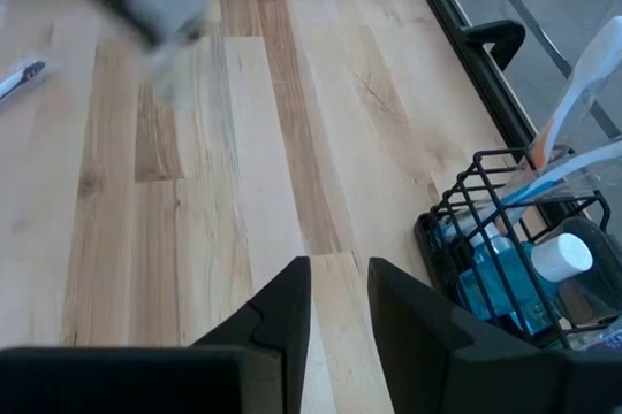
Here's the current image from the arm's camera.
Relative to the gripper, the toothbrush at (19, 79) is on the left.
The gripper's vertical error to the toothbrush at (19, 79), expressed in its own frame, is 47 mm up.
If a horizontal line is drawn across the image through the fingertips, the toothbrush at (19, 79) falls above it.
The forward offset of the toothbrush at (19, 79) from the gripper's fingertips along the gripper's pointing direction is 264 mm.
